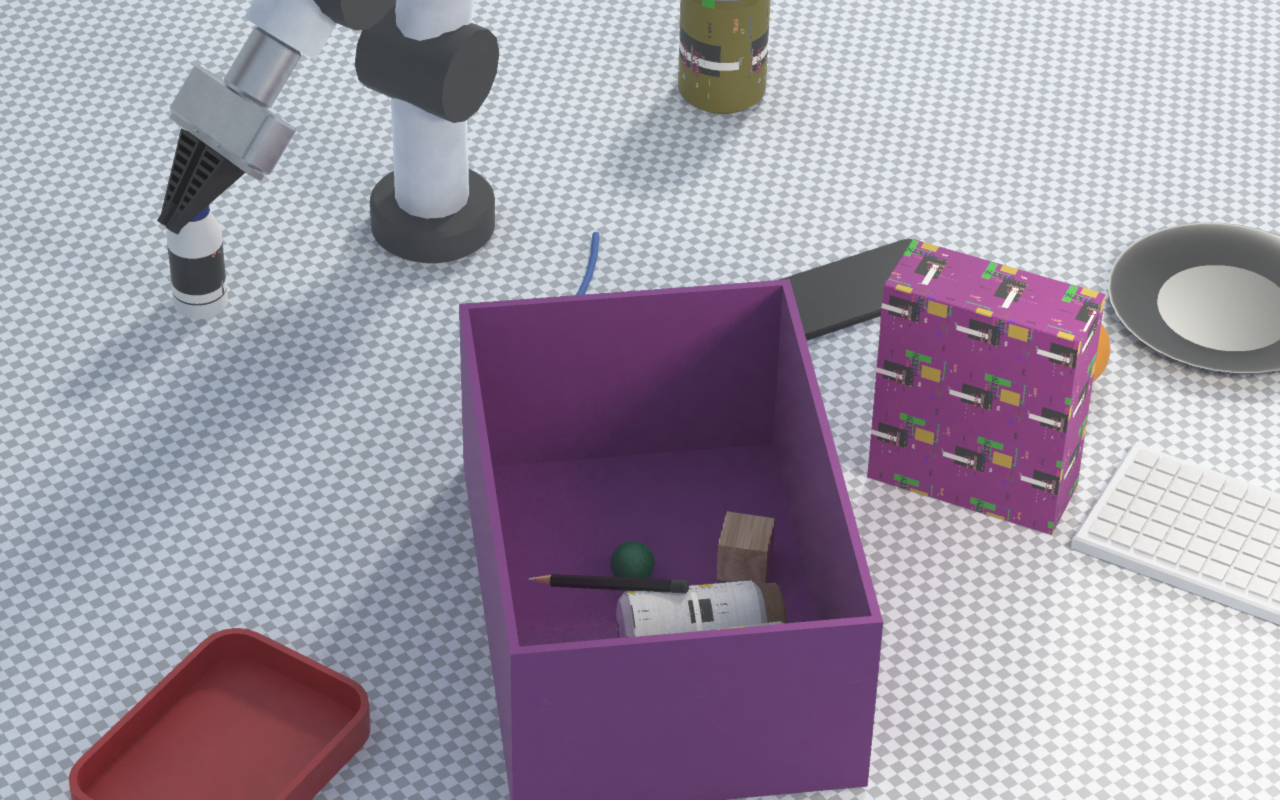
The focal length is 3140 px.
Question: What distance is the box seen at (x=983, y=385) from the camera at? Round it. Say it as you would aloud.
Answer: eight feet

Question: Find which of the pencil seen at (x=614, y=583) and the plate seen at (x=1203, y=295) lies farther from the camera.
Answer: the plate

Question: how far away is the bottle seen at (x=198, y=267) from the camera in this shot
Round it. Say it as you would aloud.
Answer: nine feet

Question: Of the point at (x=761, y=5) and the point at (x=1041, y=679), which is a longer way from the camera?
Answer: the point at (x=761, y=5)

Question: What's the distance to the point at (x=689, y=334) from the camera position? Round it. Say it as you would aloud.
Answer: eight feet

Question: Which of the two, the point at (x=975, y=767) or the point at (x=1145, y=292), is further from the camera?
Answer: the point at (x=1145, y=292)

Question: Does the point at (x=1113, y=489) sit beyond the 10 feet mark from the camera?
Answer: no

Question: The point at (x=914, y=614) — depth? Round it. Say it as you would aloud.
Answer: eight feet

